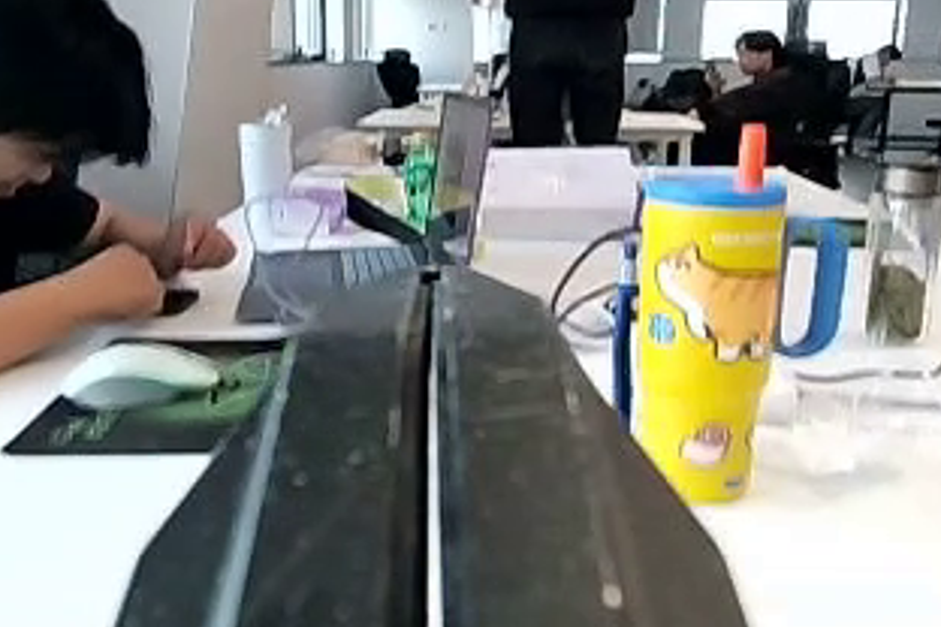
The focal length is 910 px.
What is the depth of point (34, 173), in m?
0.922
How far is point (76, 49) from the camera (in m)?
0.905
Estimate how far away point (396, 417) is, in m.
0.068
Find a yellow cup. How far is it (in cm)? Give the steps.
Position in the image: (713, 260)
Endpoints: (733, 497), (746, 187)
Apparent span = √((746 − 733)² + (497 − 187)²) = 310 px
Physical span ≈ 19.7 cm
Depth = focal length × physical span ÷ apparent span = 910 × 19.7 ÷ 310 = 57.8 cm
